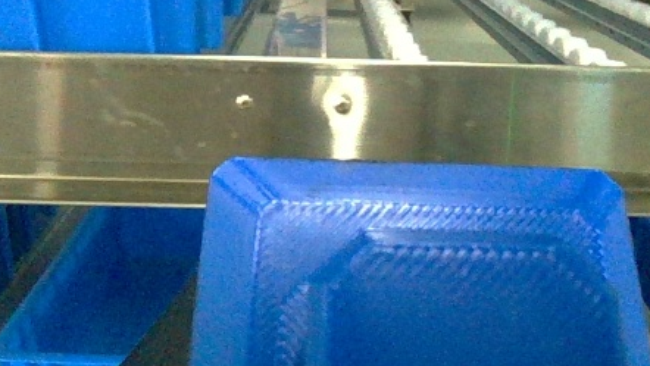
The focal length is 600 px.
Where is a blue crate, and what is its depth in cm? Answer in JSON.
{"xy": [513, 257], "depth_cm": 6.4}
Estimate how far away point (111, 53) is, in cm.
32.9
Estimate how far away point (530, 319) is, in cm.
6.2
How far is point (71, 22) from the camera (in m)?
0.337
